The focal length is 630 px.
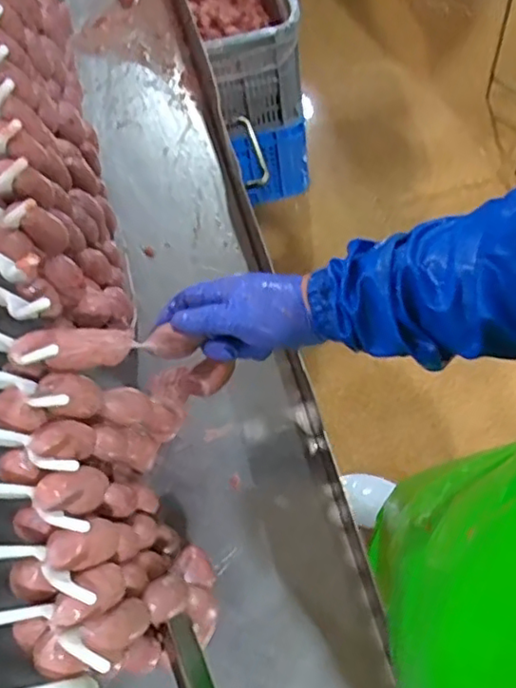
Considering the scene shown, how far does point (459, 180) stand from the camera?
63.70 inches

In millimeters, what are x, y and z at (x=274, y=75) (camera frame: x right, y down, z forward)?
(43, -524, 1313)

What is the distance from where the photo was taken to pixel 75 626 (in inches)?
15.81

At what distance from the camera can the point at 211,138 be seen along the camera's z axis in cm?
90.3

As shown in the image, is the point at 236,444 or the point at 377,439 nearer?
the point at 236,444

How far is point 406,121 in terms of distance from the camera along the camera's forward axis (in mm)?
1693

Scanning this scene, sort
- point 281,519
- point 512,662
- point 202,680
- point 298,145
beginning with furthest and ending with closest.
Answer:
point 298,145, point 281,519, point 202,680, point 512,662

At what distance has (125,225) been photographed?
0.870 m

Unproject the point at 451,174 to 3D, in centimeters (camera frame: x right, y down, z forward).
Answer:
(51.1, -43.2, 162.6)

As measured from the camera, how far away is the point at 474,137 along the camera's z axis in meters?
1.610

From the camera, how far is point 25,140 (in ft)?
1.901

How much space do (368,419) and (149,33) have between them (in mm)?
826

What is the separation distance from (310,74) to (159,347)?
4.947 feet

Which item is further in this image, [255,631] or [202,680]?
[255,631]

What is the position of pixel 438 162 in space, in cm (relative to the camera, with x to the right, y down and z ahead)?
(47.7, -46.2, 163.6)

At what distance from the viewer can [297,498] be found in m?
0.698

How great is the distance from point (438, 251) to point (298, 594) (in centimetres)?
41.0

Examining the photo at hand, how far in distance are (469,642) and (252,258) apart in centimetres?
59.9

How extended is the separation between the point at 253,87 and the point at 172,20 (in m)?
0.322

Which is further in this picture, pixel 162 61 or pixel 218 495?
pixel 162 61

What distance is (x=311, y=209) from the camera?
164.6cm

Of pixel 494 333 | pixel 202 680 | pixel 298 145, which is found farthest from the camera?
pixel 298 145

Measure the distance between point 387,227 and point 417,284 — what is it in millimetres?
1245
